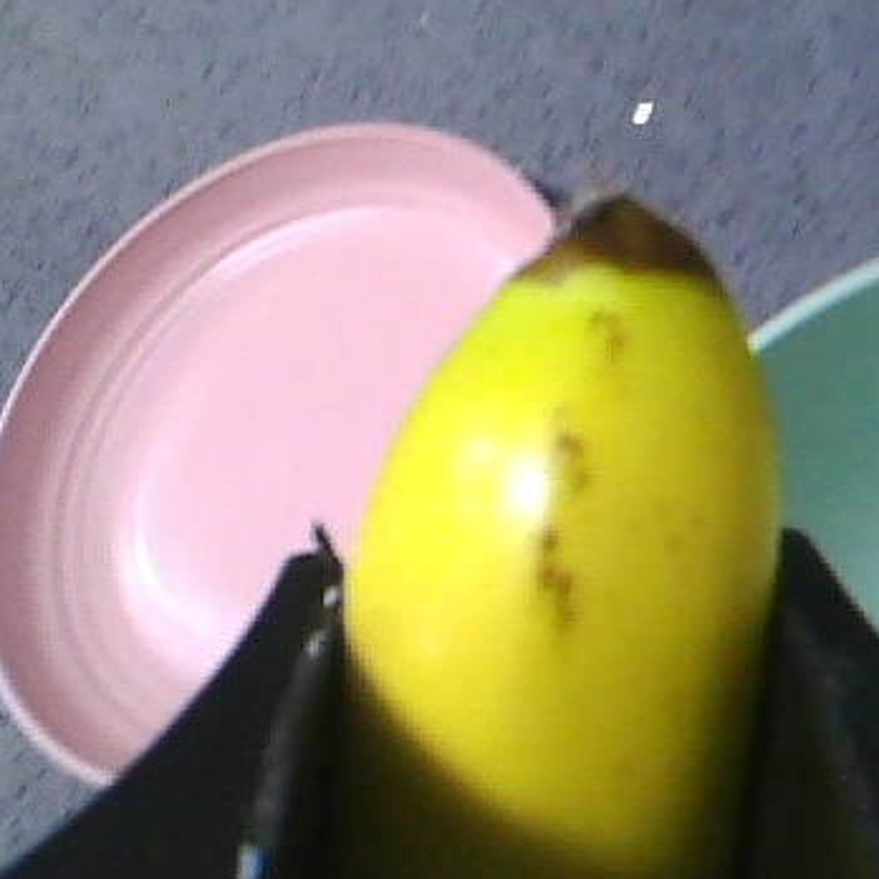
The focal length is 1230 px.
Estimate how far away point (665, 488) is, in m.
0.091
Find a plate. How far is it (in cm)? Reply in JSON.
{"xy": [215, 390], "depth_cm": 38.9}
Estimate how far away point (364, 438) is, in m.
0.358
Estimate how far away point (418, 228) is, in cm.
38.1
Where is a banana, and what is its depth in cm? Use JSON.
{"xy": [559, 592], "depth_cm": 8.7}
